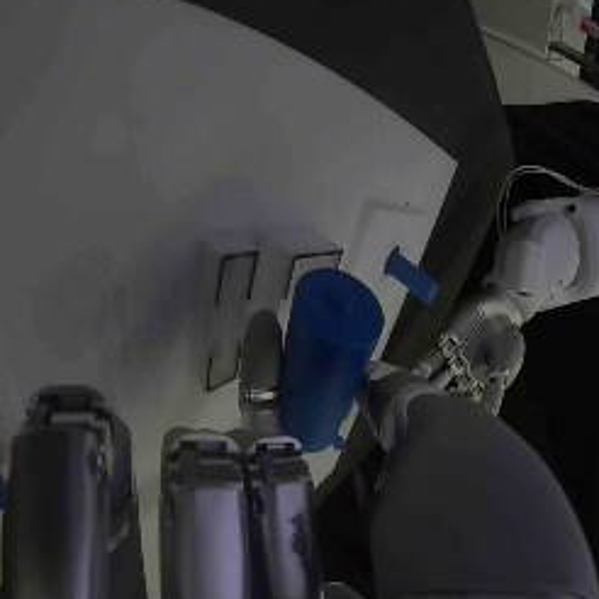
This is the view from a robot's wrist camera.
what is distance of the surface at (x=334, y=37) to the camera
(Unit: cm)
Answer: 13.4 cm
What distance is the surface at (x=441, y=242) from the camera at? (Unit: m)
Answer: 0.385 m
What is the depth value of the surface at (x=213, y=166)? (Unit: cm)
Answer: 11.7 cm
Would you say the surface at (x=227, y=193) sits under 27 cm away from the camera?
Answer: yes
